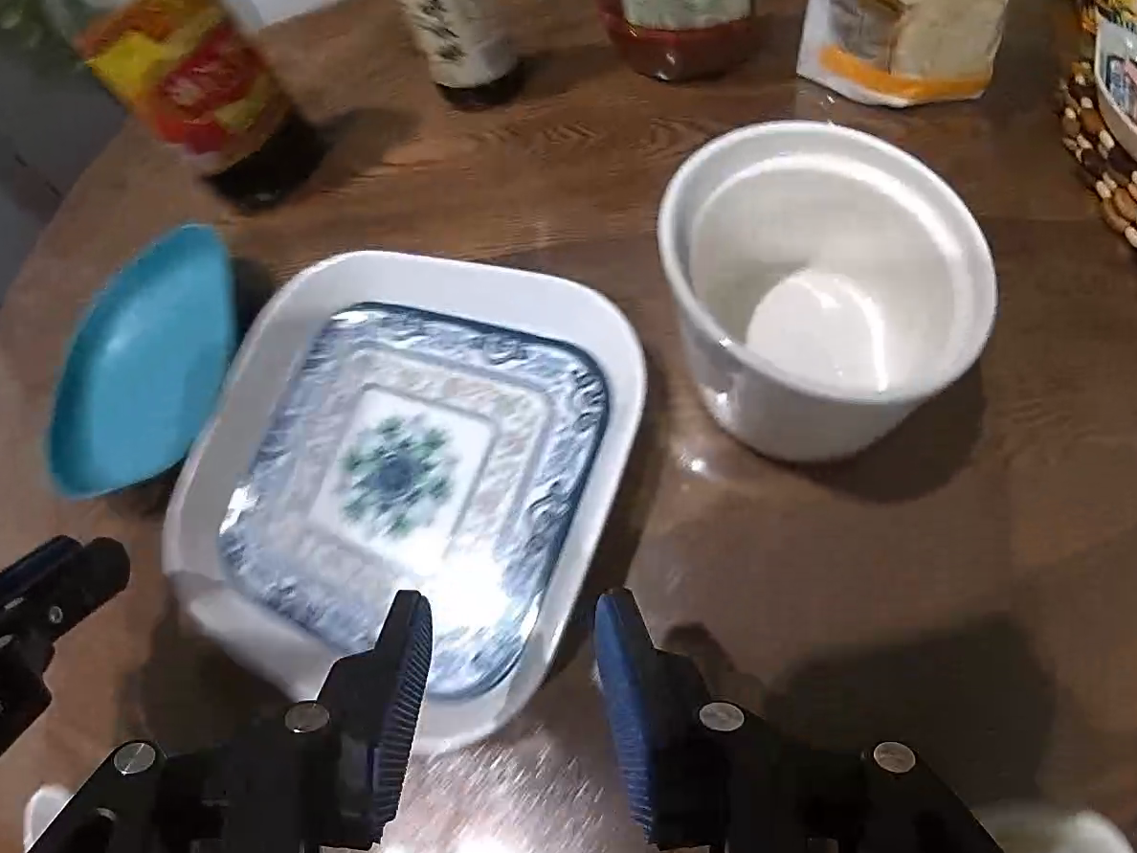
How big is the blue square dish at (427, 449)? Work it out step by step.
Physical size ~ 12.1 cm
Opposite edges: (338, 650), (499, 327)
Apparent size = sqrt((499 - 338)**2 + (650 - 327)**2) = 361 px
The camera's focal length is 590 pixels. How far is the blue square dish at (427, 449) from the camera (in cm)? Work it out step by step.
Depth = focal length * physical size / apparent size = 590 * 12.1 / 361 = 19.8 cm
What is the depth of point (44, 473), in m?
0.258
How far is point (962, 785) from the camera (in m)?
0.115
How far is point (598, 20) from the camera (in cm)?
26.4
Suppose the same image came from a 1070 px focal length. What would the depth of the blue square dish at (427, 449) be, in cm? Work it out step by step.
Depth = focal length * physical size / apparent size = 1070 * 12.1 / 361 = 35.9 cm
